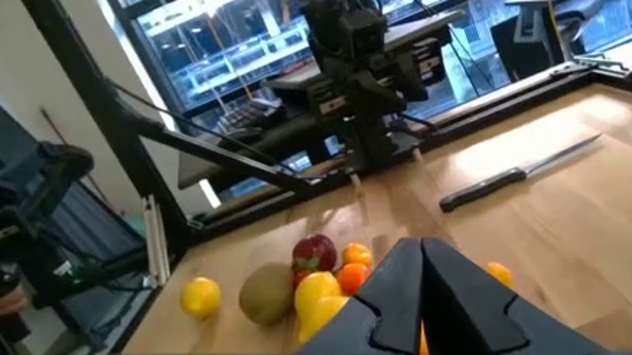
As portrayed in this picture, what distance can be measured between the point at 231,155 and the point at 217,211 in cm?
15.6

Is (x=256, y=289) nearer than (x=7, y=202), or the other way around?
(x=256, y=289)

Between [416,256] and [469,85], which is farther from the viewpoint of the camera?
[469,85]

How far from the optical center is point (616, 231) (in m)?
0.362

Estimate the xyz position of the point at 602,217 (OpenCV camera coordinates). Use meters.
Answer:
(0.256, 0.036, 0.386)

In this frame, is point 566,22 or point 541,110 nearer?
point 541,110

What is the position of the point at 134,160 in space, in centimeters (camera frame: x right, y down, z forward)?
(-27.8, -2.6, 77.4)

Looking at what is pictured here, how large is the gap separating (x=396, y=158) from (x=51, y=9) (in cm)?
54.1

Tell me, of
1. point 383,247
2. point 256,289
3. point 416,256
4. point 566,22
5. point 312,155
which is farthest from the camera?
point 566,22

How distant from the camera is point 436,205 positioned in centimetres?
55.4

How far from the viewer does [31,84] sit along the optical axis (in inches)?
141.04

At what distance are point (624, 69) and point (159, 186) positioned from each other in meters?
0.742

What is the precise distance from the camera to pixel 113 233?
336.8 centimetres

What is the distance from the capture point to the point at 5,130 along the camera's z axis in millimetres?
3050

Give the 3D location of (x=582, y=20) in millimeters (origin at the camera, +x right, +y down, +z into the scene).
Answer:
(1863, -1101, 3025)

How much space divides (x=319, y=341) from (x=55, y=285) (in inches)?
36.39

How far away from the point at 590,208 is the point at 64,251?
0.865 m

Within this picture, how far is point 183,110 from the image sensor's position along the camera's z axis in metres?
3.905

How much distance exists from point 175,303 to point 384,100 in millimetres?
376

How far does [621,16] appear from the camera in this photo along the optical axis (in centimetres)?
315.6

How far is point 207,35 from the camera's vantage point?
372.3 cm

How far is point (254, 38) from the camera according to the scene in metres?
3.701

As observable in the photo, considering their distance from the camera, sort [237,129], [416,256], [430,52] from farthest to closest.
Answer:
[237,129], [430,52], [416,256]
